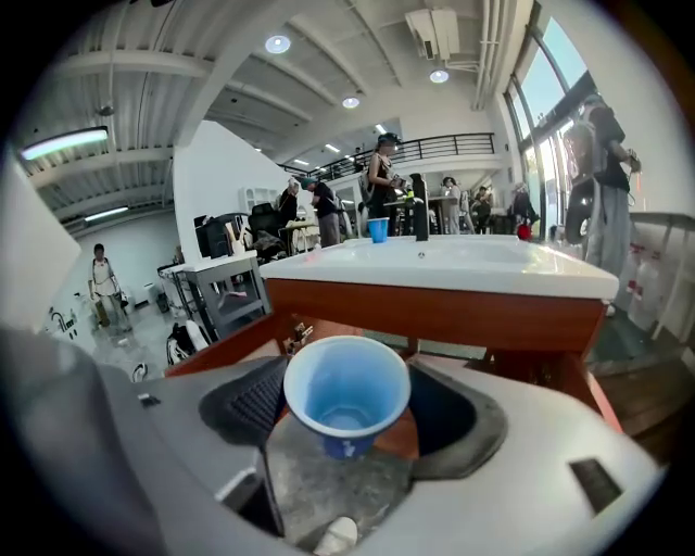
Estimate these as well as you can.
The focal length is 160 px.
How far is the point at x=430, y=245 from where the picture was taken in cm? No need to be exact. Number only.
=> 39
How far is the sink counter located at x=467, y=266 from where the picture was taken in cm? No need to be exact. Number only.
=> 17
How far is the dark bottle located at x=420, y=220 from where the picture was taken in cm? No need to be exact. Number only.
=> 45
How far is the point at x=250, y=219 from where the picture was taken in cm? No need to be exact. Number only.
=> 224
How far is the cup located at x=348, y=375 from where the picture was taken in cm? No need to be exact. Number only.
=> 11
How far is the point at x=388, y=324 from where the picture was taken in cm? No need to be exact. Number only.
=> 22
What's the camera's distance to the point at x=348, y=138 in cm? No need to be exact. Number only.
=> 499
